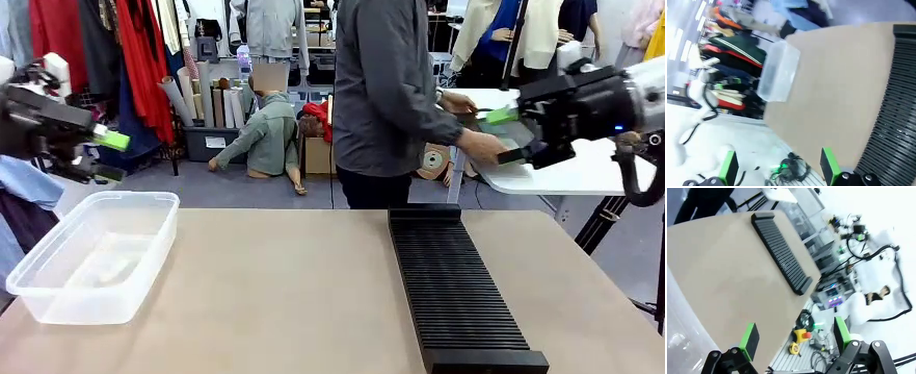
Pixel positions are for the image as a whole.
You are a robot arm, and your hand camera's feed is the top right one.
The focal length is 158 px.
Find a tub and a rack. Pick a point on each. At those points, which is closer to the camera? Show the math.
Tub: pixel (778, 76), depth ≈ 75.3 cm
Rack: pixel (893, 126), depth ≈ 32.2 cm
Compare the depths: 32.2 < 75.3
Closer: rack
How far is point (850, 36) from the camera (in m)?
0.515
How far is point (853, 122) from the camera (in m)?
0.460
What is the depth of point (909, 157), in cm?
26.8
